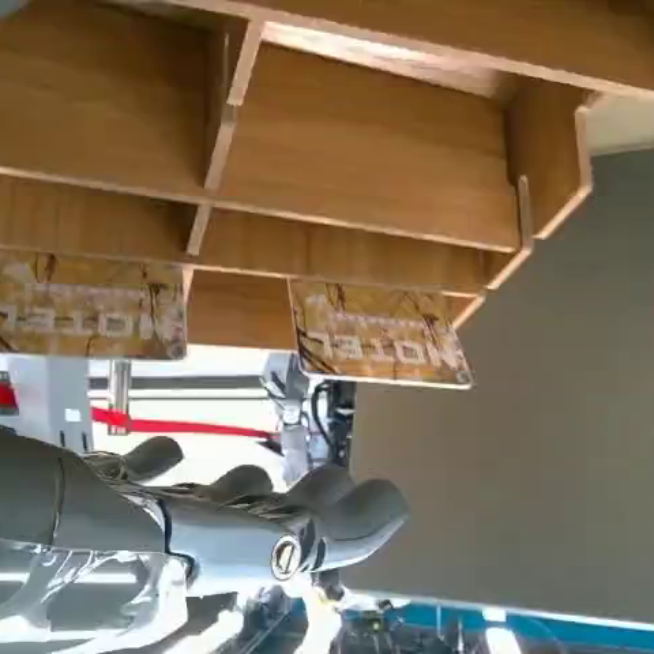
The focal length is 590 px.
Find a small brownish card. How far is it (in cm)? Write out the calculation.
Position in the image: (374, 333)
Endpoints: (296, 327), (458, 341)
Apparent size = sqrt((458 - 296)^2 + (341 - 327)^2) = 163 px
Physical size ≈ 5.4 cm
Depth = focal length * physical size / apparent size = 590 * 5.4 / 163 = 19.5 cm
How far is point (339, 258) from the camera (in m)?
0.20
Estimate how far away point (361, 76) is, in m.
0.19
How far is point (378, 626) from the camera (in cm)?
209.0
